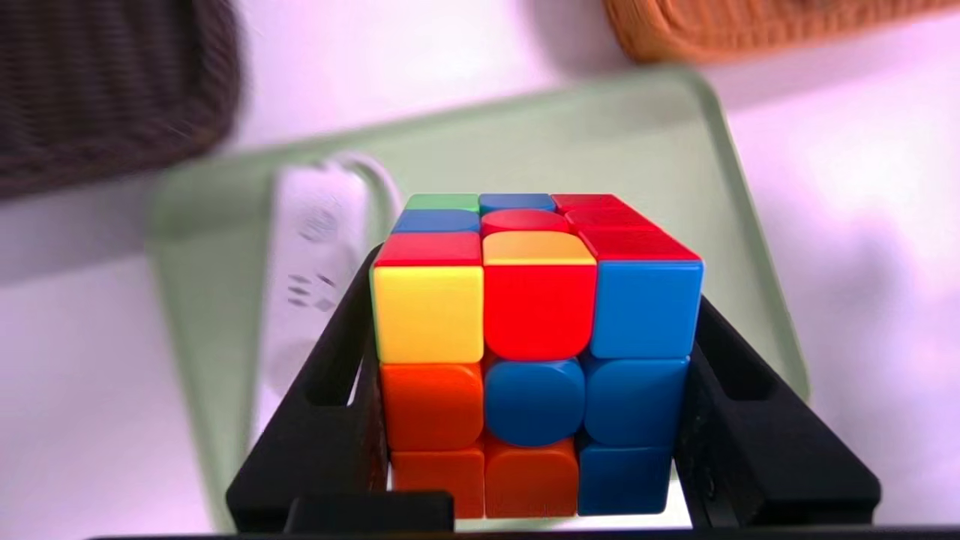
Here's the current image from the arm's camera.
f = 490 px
If the puzzle cube seen at (535, 394) tows the white power strip behind it, which way is the pair heading in the image, left or right?
Answer: right
To set a block down between the puzzle cube seen at (535, 394) and the white power strip in the image, which side of the puzzle cube seen at (535, 394) should it go on, right or left?
Answer: left
If the white power strip were put where the puzzle cube seen at (535, 394) is and the puzzle cube seen at (535, 394) where the white power strip is, would the puzzle cube seen at (535, 394) be moving toward the camera?
Answer: no
If a point cloud filter discards everything beyond a cutoff distance, which of the puzzle cube seen at (535, 394) or the white power strip could survive while the other is cut?
Answer: the puzzle cube
If y grows downward from the top of the photo, does the white power strip have a bigger y than the puzzle cube seen at (535, 394)?
Answer: no
Turn the image a quarter turn counterclockwise. Which of the white power strip or the puzzle cube seen at (535, 394) would then be further left?
Answer: the white power strip
